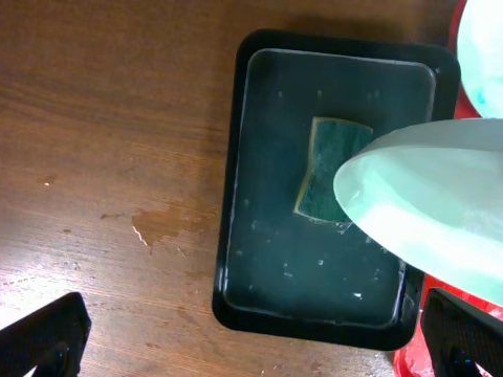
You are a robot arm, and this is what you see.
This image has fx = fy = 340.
### Is the black tray at <235, 209> less than 5 inches away from the gripper tips or not? (Y/N)
N

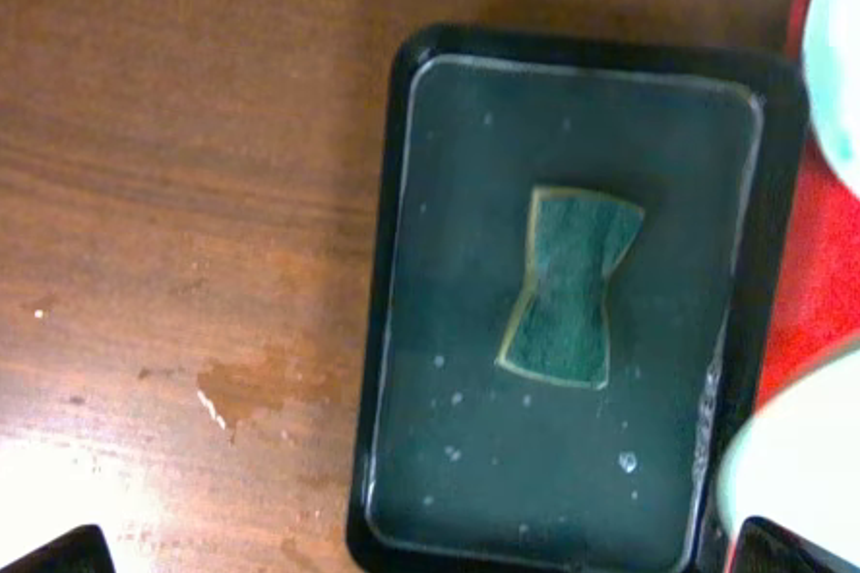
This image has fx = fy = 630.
### Is the sponge less than 7.1 inches away from the gripper tips or not? (Y/N)
N

